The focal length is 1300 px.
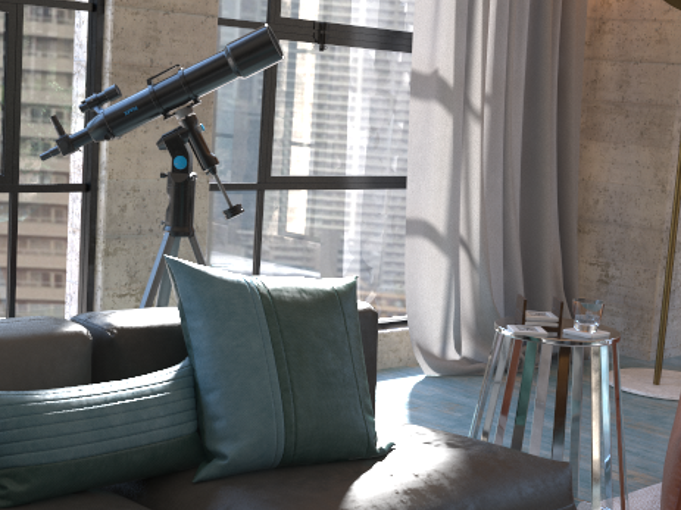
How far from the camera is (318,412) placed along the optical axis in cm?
293

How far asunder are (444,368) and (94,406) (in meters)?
3.14

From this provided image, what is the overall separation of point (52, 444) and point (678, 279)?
4447 mm

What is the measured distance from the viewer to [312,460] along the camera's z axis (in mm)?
2928

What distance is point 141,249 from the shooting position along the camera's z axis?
4.79 meters

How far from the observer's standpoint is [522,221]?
6.02 meters

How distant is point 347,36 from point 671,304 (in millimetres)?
2216

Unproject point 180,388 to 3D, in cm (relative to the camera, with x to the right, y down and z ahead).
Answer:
(-35, 29, 287)

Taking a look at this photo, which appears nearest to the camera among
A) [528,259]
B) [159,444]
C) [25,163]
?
[159,444]

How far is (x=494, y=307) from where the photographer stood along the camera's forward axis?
18.7 feet

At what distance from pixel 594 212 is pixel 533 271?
744 millimetres

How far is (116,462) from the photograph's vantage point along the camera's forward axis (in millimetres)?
2711

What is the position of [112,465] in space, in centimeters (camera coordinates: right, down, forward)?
(-47, 43, 270)

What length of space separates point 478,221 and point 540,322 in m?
2.05

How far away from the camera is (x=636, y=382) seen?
5745 millimetres

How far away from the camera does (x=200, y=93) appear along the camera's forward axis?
4.05 m

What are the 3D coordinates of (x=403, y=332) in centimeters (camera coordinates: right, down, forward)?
(29, 35, 585)

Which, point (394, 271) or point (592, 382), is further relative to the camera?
point (394, 271)

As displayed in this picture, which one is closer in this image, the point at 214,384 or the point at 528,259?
the point at 214,384

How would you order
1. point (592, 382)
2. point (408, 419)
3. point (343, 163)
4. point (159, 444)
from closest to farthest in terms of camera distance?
point (159, 444), point (592, 382), point (408, 419), point (343, 163)

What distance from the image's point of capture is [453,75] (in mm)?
5564

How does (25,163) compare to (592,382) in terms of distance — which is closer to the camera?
(592,382)

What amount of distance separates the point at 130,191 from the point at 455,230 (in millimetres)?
1555
